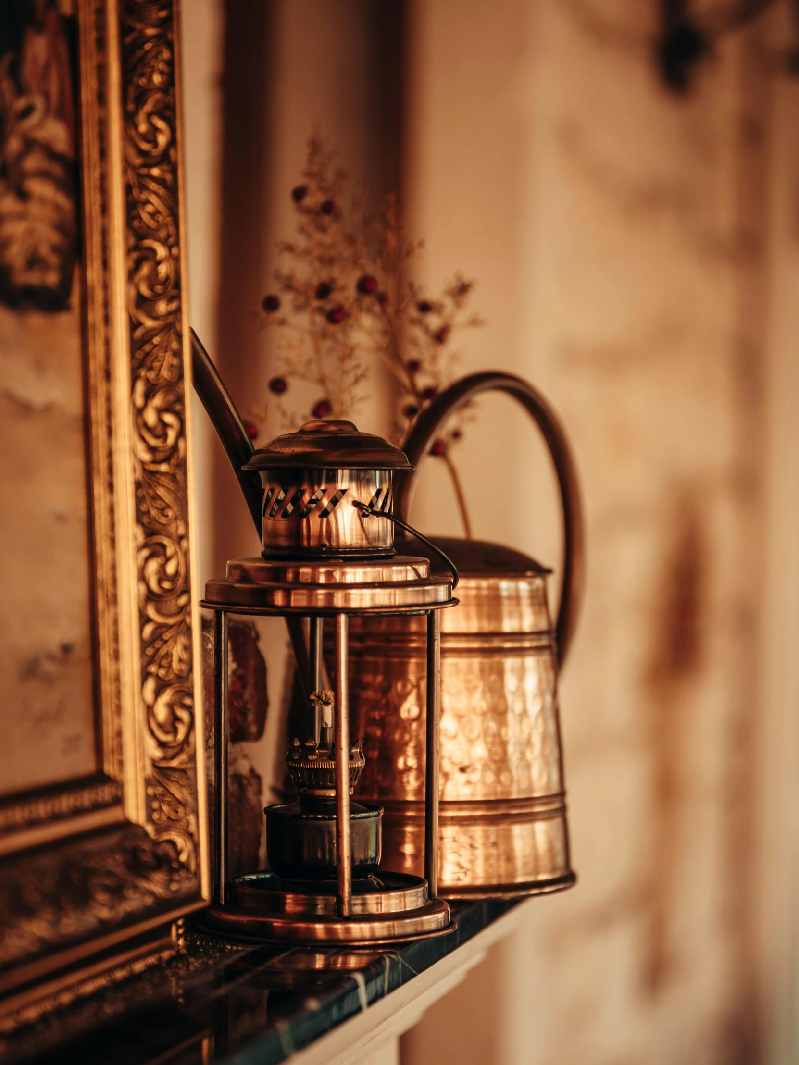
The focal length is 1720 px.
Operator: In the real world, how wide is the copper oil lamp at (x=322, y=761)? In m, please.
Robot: 0.092 m.
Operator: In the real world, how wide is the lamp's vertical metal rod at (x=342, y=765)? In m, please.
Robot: 0.005 m.
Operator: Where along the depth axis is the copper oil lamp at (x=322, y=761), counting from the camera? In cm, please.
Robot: 73.1 cm.
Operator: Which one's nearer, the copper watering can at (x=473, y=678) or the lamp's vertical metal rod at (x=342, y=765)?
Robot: The lamp's vertical metal rod.
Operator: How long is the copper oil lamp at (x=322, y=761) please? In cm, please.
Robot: 21.7 cm.
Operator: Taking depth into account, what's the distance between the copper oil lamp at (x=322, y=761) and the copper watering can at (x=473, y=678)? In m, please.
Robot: 0.111 m.
